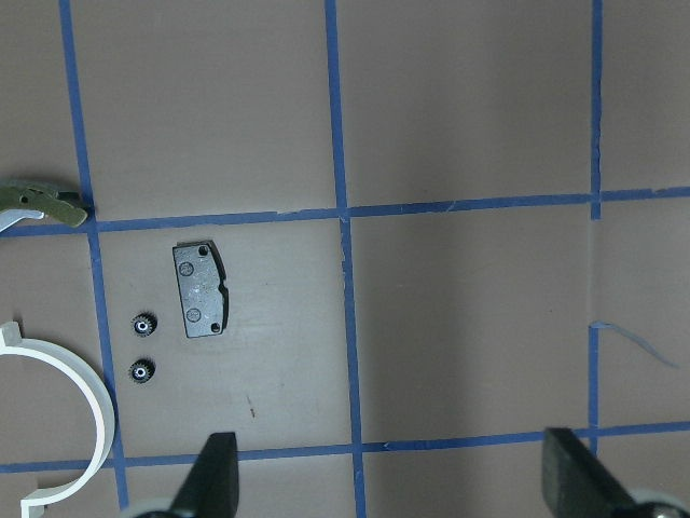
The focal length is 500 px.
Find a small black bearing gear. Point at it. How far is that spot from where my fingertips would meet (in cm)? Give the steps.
Where the fingertips would meet: pixel (386, 440), depth ≈ 16.0 cm
Small black bearing gear: pixel (142, 369), depth ≈ 48.4 cm
Forward = object depth - fingertip depth = 48.4 - 16.0 = 32.4 cm
Right of the fingertips ≈ -21.3 cm
Down from the fingertips ≈ 5.0 cm
Straight-line distance = √(forward² + right² + down²) = √(32.4² + (-21.3)² + 5.0²) = 39.1 cm
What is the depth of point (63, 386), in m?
0.491
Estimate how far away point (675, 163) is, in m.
0.475
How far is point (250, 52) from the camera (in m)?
0.455
